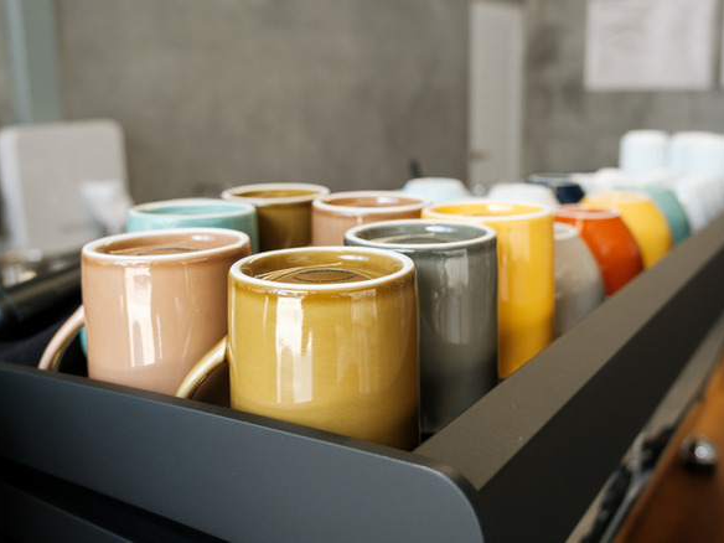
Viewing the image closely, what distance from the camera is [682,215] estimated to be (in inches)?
39.8

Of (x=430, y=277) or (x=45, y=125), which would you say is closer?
(x=430, y=277)

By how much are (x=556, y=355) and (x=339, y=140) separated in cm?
400

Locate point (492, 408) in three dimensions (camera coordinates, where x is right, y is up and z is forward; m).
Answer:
(0.08, -0.08, 0.41)

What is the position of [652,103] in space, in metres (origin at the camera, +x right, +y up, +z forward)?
(2.36, 1.36, 5.75)

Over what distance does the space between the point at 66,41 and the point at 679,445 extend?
2672 millimetres

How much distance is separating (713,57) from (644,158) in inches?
181

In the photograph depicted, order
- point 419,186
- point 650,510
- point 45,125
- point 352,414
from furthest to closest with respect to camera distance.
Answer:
point 45,125, point 650,510, point 419,186, point 352,414

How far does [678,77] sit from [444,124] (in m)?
1.95

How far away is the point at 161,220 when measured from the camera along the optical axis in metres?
0.60

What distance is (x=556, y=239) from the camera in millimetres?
692

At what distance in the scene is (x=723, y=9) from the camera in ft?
17.6

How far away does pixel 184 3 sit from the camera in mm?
3358

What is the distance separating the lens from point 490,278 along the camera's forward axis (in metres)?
0.52

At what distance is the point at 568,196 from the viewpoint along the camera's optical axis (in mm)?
1002

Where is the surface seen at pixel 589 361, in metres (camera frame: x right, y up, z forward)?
(0.16, -0.06, 0.49)

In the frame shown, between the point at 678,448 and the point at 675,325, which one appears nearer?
the point at 675,325

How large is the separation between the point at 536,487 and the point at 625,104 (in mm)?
6038

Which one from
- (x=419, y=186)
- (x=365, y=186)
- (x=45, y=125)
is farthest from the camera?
(x=365, y=186)

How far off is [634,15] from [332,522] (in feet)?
20.4

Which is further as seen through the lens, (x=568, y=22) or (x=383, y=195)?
(x=568, y=22)

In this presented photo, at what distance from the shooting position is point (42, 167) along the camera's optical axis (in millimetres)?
2475

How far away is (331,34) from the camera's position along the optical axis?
424 cm
